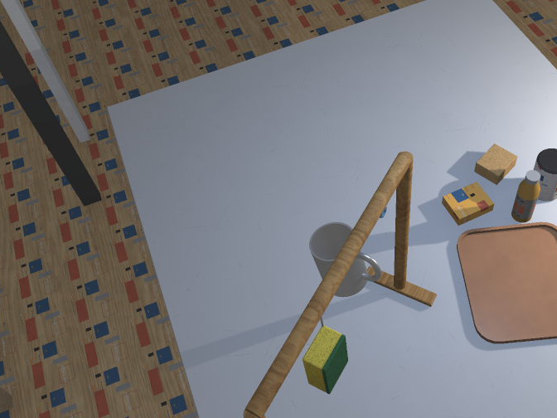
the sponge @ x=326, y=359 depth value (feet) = 3.2
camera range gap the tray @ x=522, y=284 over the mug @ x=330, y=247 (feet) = 1.0
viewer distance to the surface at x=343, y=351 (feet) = 3.4
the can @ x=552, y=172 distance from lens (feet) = 4.7
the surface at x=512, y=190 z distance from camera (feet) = 5.1
